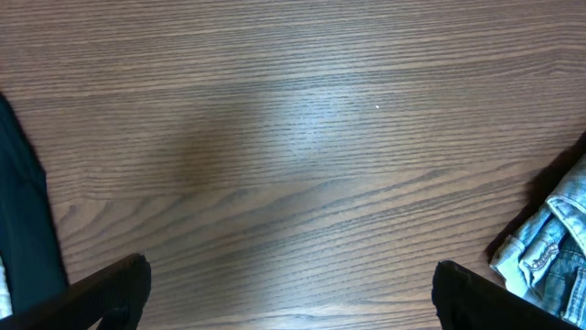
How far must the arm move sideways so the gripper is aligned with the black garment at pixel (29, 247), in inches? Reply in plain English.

8.8 inches to the left, approximately.

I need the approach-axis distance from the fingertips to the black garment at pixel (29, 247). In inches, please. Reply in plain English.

Looks like 4.8 inches.

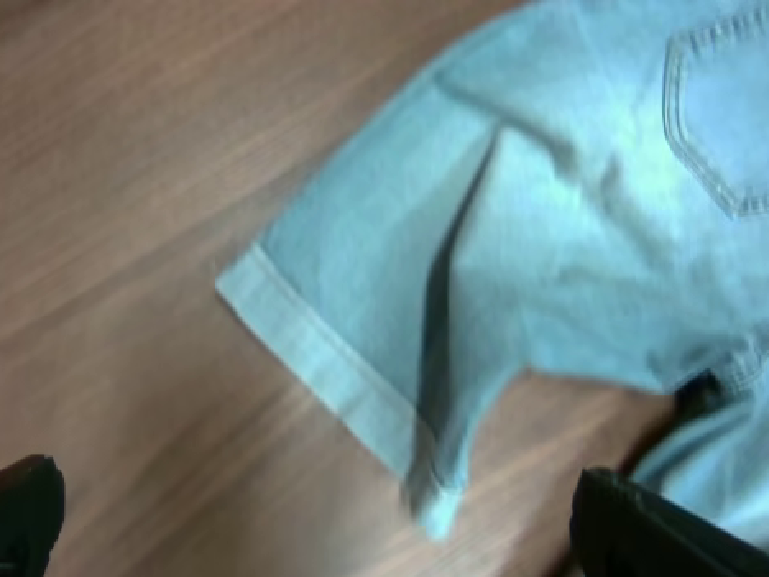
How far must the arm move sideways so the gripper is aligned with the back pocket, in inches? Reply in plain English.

11.1 inches to the right, approximately.

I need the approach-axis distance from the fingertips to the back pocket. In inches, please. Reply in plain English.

Looks like 12.0 inches.

